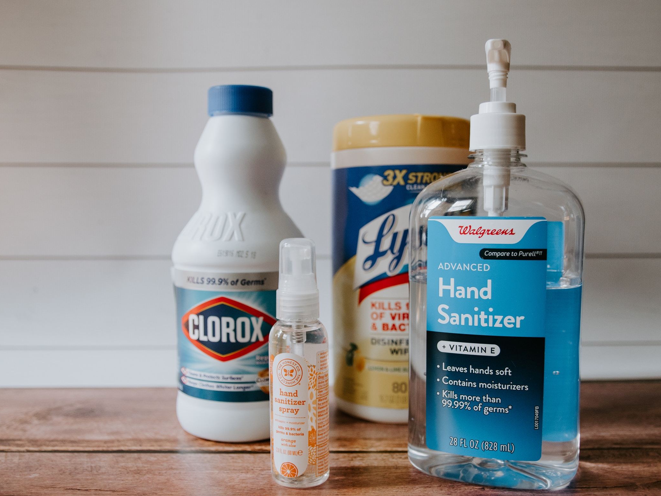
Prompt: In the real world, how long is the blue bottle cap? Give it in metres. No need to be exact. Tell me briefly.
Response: Approximately 0.04 metres.

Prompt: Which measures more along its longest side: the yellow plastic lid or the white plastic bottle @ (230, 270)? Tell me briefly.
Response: Larger one: the white plastic bottle.

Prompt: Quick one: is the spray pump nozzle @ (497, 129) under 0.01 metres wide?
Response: no

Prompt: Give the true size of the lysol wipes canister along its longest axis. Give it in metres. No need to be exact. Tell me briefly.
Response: I'd put the lysol wipes canister at 0.22 metres.

